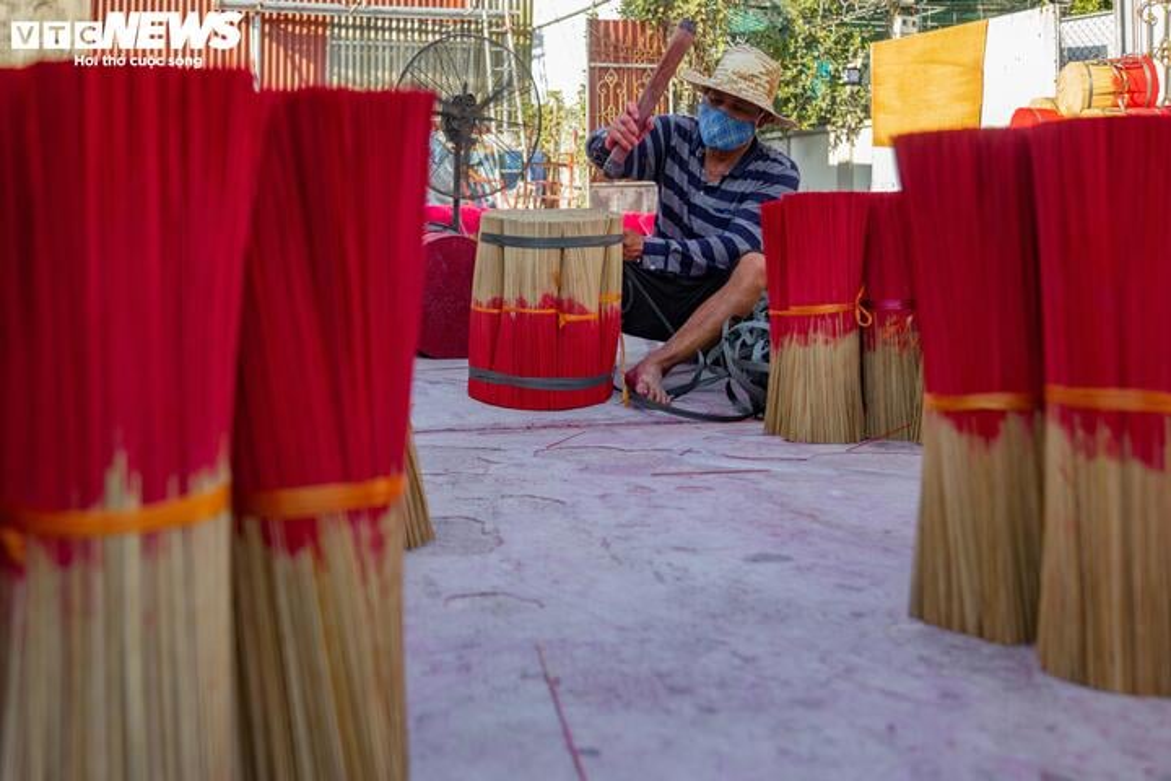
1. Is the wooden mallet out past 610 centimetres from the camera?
No.
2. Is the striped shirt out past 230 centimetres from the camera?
Yes.
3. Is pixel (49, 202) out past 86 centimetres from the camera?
Yes.
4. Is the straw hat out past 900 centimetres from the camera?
No.
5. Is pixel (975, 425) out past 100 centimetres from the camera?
Yes.
